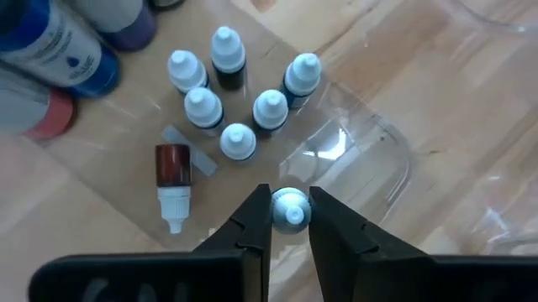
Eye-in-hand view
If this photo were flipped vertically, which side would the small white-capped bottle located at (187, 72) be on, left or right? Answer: Left
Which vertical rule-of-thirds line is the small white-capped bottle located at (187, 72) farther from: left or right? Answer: Right
